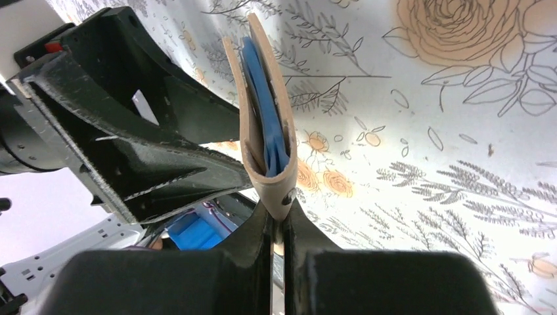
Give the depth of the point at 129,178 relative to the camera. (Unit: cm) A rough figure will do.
16 cm

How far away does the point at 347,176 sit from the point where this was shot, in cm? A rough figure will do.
20 cm

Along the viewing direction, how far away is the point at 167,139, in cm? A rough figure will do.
15 cm

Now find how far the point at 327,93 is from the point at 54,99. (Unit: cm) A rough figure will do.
13 cm

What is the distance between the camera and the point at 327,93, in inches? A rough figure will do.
6 in

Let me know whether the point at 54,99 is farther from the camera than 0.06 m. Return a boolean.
true

